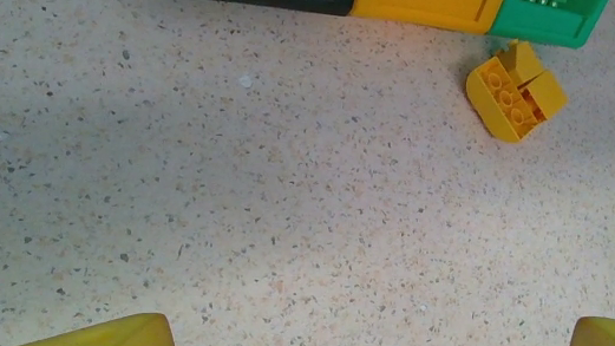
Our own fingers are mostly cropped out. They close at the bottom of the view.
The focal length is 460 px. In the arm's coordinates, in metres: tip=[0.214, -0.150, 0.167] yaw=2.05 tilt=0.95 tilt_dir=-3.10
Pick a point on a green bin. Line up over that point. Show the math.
Green bin: pixel (564, 21)
Where the gripper would land: (202, 339)
Offset right in the picture ~ 0.253 m
Offset up in the picture ~ 0.255 m
Picture right, in the arm's axes = (cos(yaw), sin(yaw)) = (cos(2.05), sin(2.05)) = (-0.461, 0.887)
Picture up, in the arm's axes = (-sin(yaw), cos(yaw)) = (-0.887, -0.461)
Move = offset right * picture right + offset up * picture up = 0.253 * (-0.461, 0.887) + 0.255 * (-0.887, -0.461) = (-0.343, 0.107) m
New position = tip + move = (0.214, -0.150) + (-0.343, 0.107) = (-0.129, -0.043) m
Distance to move = sqrt((-0.343)**2 + 0.107**2) = 0.359 m
Already lined up (within 0.02 m)? 0.359 >= 0.02, so no
